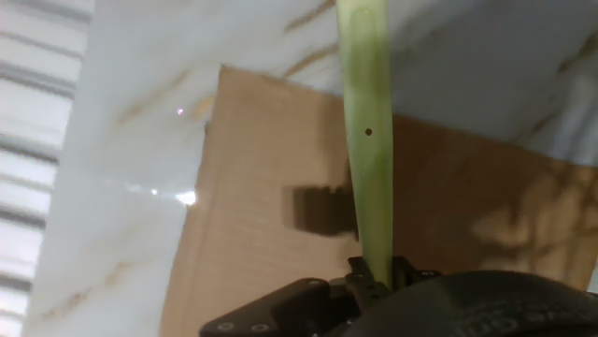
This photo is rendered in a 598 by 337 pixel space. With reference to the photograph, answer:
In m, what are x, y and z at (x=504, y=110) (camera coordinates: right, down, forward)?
(0.141, -0.042, 0.301)

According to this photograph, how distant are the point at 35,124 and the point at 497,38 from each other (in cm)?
32.1

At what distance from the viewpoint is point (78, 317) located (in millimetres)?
295

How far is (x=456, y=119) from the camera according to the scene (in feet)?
0.981

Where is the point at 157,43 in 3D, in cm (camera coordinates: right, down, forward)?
(-9.9, -8.5, 28.4)

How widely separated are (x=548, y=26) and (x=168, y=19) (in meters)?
0.263

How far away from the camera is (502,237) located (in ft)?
0.996

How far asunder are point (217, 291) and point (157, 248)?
2.01 inches

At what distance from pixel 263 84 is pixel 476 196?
0.168m

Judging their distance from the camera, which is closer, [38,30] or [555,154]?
[38,30]

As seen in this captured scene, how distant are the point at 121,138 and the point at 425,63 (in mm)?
215

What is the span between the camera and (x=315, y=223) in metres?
0.295

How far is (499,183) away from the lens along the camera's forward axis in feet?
0.986

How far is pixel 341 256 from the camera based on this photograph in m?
0.298

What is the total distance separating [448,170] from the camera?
0.297m

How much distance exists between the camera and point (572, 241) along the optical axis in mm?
309

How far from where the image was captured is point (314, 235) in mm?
296

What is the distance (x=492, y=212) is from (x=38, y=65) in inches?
12.84

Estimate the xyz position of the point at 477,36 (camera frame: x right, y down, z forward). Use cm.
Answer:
(12.1, -9.4, 29.7)
